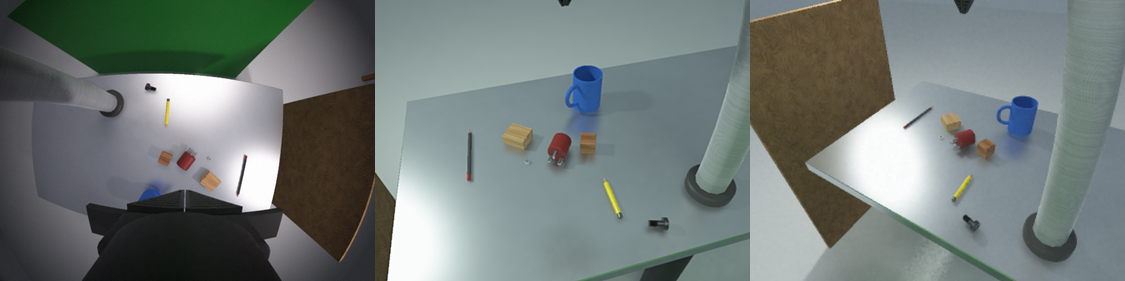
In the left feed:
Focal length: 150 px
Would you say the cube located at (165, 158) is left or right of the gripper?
left
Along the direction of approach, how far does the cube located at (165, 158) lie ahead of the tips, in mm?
301 millimeters
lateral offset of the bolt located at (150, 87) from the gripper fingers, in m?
left: 0.108 meters
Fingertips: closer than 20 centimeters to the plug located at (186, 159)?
nope
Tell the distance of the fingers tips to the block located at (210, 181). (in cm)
33.1 centimeters
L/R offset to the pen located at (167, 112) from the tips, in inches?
left: 2.2 inches
